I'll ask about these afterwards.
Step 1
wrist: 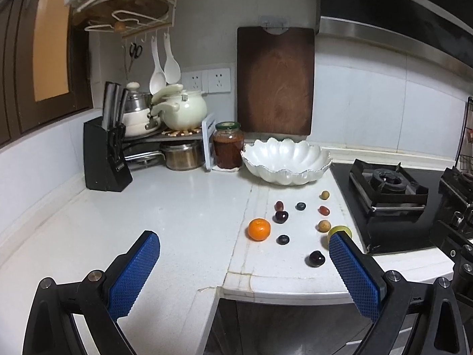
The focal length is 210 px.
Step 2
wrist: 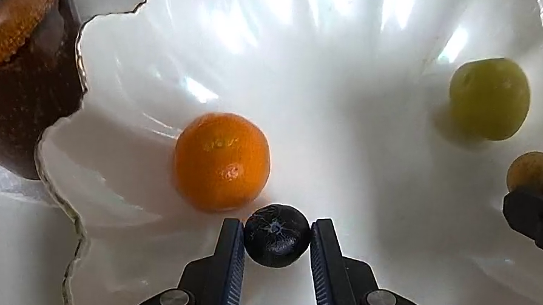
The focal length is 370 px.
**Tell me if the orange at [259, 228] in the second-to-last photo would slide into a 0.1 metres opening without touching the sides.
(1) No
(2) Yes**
2

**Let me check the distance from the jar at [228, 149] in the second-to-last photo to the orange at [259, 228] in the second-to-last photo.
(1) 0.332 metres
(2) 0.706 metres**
1

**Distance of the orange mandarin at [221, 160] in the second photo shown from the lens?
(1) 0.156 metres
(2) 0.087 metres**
1

